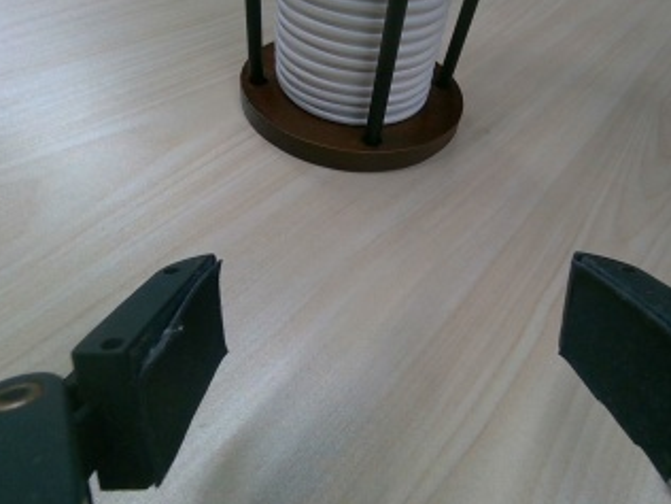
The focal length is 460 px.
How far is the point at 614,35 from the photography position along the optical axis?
336mm

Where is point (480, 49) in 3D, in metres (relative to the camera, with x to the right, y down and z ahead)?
(0.093, -0.129, 0.290)

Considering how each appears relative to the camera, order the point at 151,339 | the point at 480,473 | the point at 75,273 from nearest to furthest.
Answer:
the point at 151,339
the point at 480,473
the point at 75,273

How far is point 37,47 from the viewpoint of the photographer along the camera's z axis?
0.747 feet

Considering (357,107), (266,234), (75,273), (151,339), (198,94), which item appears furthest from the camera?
(198,94)

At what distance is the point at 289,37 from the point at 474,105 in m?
0.111

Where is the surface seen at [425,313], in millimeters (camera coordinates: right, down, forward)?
(31, 21, 156)

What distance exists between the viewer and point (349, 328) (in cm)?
14.9

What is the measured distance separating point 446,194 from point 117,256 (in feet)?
0.426

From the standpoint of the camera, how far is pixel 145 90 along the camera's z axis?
21.7 centimetres

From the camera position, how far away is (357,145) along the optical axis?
19.3 centimetres

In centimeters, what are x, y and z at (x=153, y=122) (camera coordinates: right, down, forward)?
(-7.9, -5.7, 20.3)

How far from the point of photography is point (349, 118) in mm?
196

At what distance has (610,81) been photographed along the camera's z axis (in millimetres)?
285

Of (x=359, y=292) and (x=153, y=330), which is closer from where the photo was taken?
(x=153, y=330)

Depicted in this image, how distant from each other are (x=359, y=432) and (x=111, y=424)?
8.0cm

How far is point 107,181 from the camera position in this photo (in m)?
0.177

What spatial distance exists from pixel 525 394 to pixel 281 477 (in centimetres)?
7.8

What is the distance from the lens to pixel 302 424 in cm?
12.7

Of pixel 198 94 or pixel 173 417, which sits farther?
pixel 198 94

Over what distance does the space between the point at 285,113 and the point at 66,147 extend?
0.089 metres

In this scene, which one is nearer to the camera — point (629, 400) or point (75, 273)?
point (629, 400)

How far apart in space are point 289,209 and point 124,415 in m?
0.123
